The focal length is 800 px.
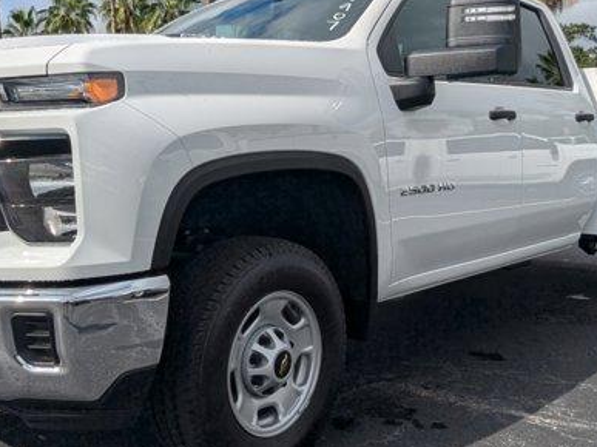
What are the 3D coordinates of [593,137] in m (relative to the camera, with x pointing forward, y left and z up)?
(4.90, -1.75, 0.52)

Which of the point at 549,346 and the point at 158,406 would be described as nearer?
the point at 158,406

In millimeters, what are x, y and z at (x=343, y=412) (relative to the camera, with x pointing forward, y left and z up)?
(3543, -191, -819)

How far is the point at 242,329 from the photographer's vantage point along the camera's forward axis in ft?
8.87

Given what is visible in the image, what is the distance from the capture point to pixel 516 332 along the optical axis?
499 cm

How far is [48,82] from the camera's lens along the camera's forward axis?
7.48 ft

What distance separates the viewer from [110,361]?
2.28 m

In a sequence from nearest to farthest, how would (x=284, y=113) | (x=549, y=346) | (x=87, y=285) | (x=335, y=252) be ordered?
(x=87, y=285)
(x=284, y=113)
(x=335, y=252)
(x=549, y=346)

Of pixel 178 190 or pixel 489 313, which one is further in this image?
pixel 489 313

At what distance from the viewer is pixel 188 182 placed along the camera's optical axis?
2.43m

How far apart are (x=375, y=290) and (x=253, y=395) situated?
74 cm

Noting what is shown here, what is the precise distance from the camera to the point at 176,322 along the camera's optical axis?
251 cm

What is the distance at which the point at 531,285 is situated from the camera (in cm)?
641

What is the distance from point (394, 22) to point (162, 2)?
36.6 meters

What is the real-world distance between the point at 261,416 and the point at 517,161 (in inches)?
77.9

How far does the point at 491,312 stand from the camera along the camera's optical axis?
18.1 feet

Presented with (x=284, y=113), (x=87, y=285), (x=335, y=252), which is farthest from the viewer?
(x=335, y=252)

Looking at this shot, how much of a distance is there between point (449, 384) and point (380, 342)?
2.61 feet

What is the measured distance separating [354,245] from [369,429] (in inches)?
30.4

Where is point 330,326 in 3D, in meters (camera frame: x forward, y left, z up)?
(2.99, -0.12, -0.38)

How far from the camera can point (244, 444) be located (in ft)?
8.76

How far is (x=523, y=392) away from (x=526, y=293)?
235cm

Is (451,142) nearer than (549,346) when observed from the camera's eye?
Yes
